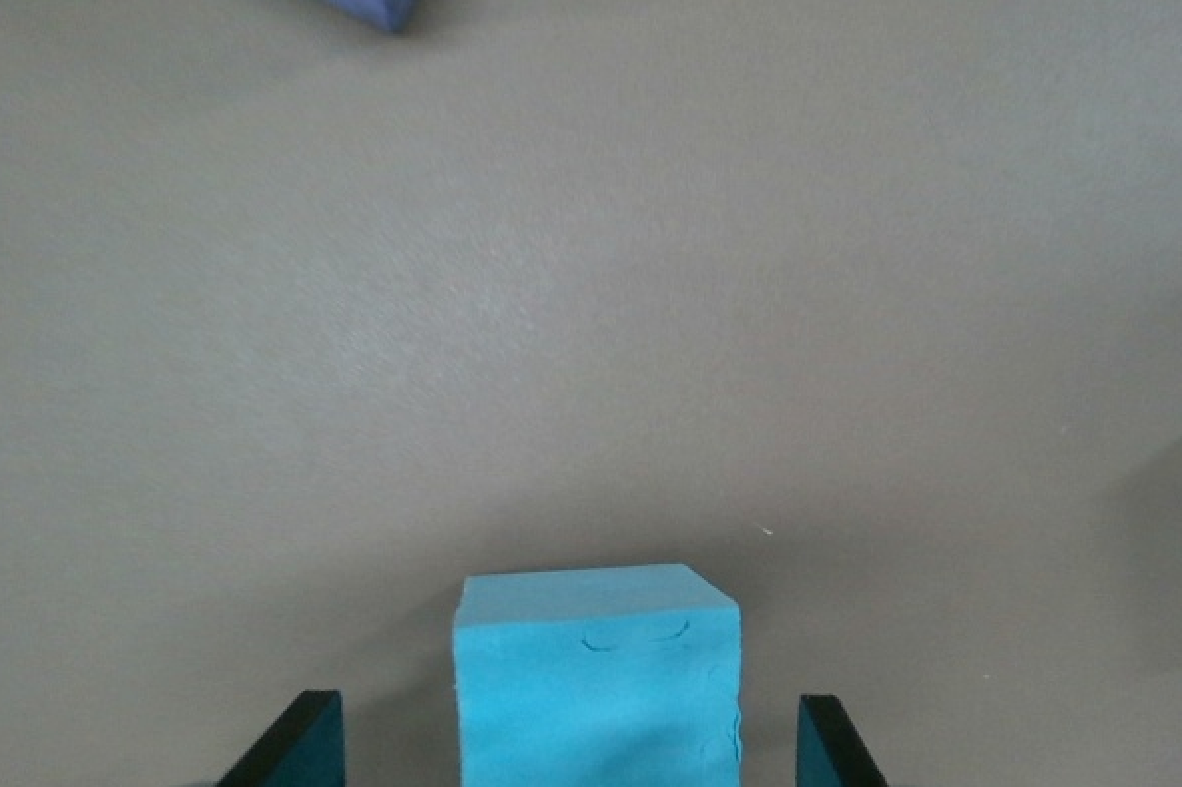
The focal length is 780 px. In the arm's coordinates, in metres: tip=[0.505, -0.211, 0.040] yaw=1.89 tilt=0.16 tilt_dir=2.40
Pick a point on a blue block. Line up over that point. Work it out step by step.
Blue block: pixel (596, 672)
Spot straight below the gripper: (573, 713)
Gap right in the image: about 0.004 m
Gap up in the image: about 0.012 m
Image right, in the arm's axes = (cos(yaw), sin(yaw)) = (cos(1.89), sin(1.89)) = (-0.314, 0.949)
Image up, in the arm's axes = (-sin(yaw), cos(yaw)) = (-0.949, -0.314)
Move = gap right * image right + gap up * image up = 0.004 * (-0.314, 0.949) + 0.012 * (-0.949, -0.314) = (-0.013, 0.000) m
Target = tip + move = (0.505, -0.211) + (-0.013, 0.000) = (0.492, -0.211) m
Distance to move = sqrt((-0.013)^2 + 0.000^2) = 0.013 m
Lined up already (within 0.02 m)? 0.013 < 0.02, so yes
